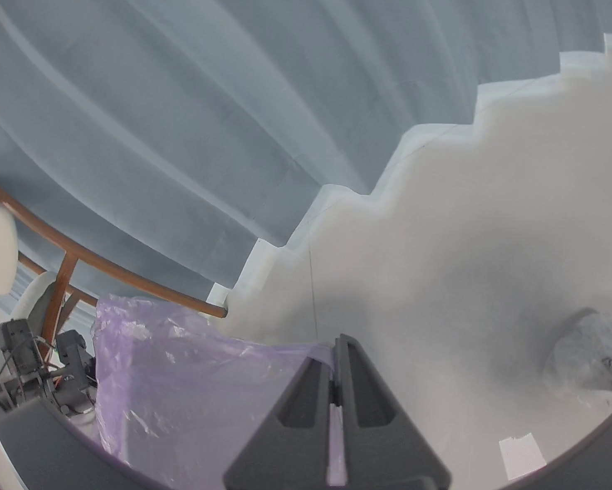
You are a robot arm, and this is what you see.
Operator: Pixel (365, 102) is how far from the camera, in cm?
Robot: Approximately 27.7 cm.
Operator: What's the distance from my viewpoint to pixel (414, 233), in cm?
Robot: Approximately 27.8 cm.
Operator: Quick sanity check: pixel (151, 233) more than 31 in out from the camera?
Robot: No.
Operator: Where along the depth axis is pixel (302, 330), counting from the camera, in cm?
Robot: Approximately 33.8 cm.
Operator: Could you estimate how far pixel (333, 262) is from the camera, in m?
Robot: Approximately 0.364 m.
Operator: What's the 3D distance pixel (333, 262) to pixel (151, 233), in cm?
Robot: Approximately 36.2 cm.
